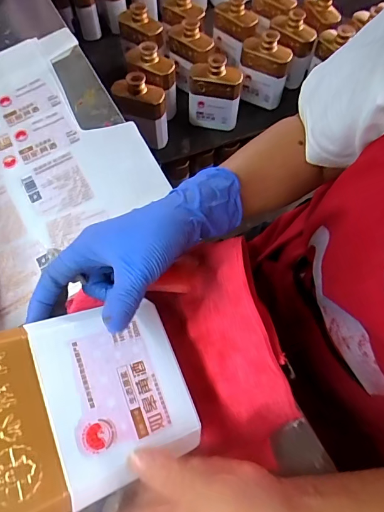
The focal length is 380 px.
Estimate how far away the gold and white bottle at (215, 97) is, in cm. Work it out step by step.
Edges: (215, 53), (215, 130)
Actual span ≈ 17.3 cm
Span in pixels = 130 - 53 = 77 px
Depth = focal length · actual span / span in pixels = 380 · 17.3 / 77 = 85.4 cm
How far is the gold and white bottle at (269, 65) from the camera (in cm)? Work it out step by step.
Edges: (273, 30), (252, 104)
Actual span ≈ 18.2 cm
Span in pixels = √((273 - 252)² + (104 - 30)²) = 77 px
Depth = focal length · actual span / span in pixels = 380 · 18.2 / 77 = 89.8 cm
